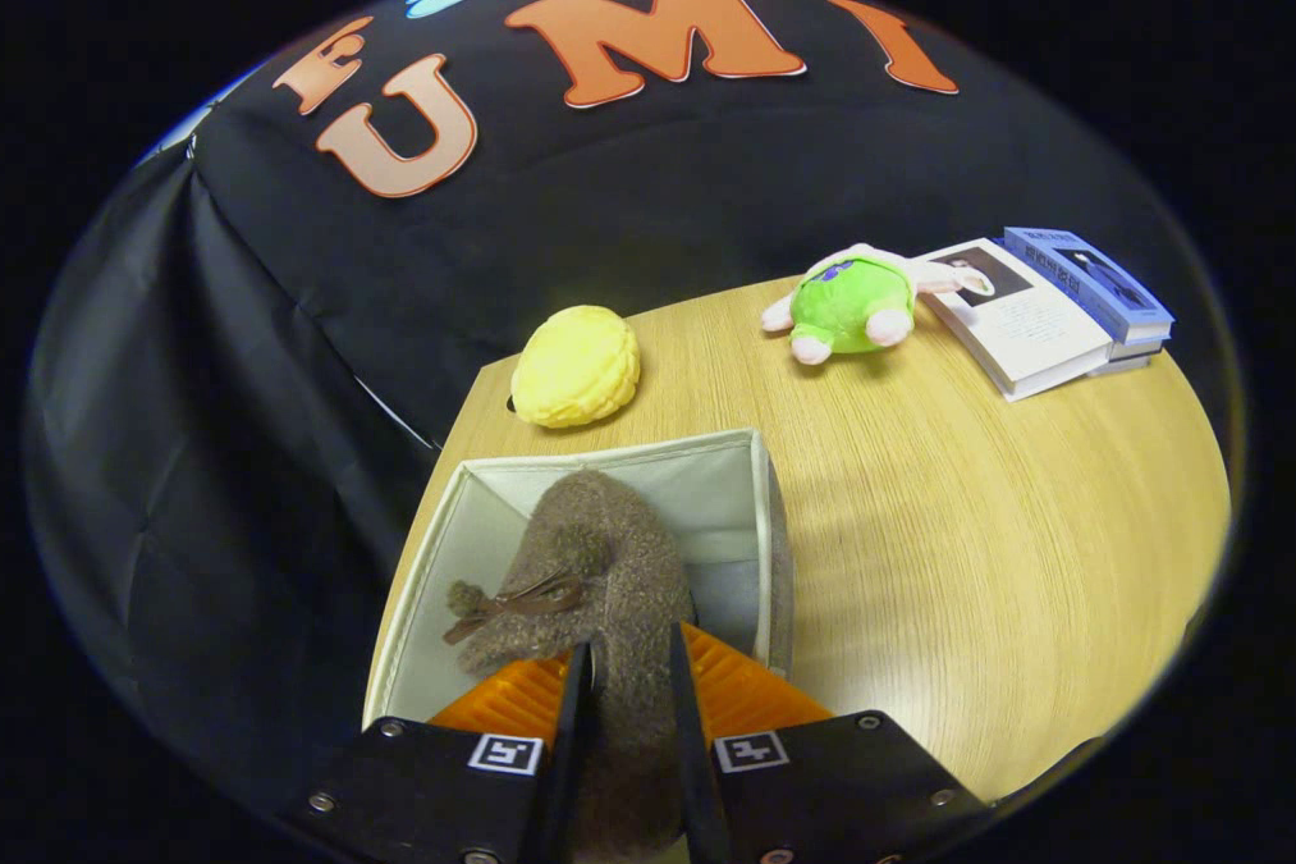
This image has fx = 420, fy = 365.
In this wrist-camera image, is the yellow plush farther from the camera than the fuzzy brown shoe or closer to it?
farther
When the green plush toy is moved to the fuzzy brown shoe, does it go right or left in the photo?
left
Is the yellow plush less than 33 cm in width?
yes
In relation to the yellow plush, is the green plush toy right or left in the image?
right
